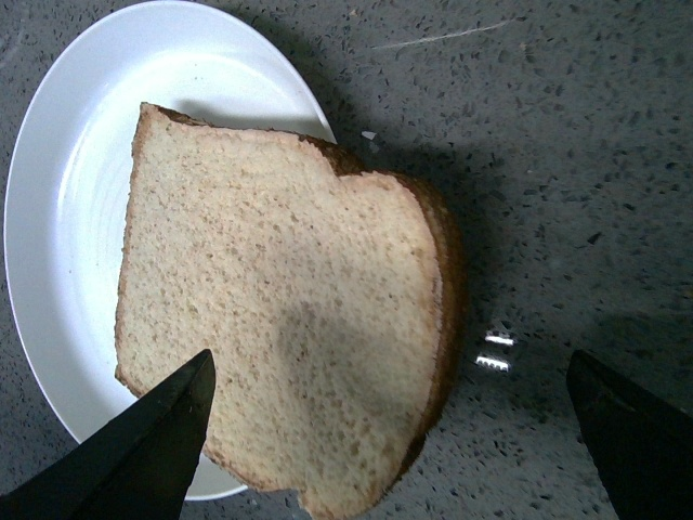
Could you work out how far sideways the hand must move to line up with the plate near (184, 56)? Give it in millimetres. Left by 70 mm
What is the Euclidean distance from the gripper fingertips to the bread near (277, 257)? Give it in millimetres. 42 mm
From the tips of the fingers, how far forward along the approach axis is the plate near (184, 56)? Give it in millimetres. 104 mm
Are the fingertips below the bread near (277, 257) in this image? Yes
